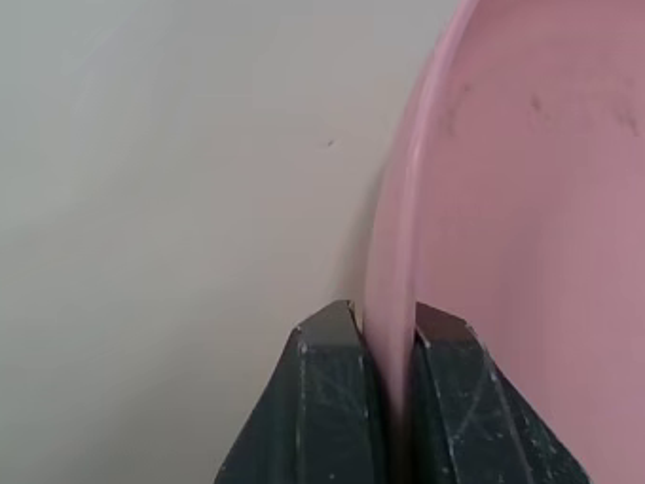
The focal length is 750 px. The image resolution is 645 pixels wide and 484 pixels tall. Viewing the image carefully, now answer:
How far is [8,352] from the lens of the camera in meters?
0.095

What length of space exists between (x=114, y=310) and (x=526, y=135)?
8.3cm

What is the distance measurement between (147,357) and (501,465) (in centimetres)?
5.4

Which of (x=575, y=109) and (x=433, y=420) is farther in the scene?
(x=575, y=109)

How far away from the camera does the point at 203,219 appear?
119 millimetres

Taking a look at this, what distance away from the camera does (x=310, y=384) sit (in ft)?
0.235

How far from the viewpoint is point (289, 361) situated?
79mm

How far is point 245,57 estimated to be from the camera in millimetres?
144

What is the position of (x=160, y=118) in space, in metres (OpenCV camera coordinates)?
(-0.027, -0.021, 0.127)

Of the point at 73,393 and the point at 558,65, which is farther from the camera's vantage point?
the point at 558,65

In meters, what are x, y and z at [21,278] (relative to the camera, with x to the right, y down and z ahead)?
(-0.041, 0.005, 0.101)

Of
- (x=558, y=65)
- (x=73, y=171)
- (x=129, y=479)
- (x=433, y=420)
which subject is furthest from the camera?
(x=558, y=65)

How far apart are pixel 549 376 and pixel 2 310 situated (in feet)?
0.278

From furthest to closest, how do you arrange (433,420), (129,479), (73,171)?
(73,171) > (129,479) > (433,420)

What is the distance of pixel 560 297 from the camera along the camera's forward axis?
0.438 ft

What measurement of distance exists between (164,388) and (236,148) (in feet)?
0.154

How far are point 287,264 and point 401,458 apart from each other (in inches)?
2.04

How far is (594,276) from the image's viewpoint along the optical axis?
14.2cm

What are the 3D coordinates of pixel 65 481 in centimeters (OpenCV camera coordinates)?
(-3.1, 2.9, 8.9)

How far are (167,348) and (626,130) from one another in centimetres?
11.3

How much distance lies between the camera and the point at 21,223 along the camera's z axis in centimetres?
10.6

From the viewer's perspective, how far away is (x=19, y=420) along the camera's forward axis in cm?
9.1

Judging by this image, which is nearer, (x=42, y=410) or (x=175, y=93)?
(x=42, y=410)
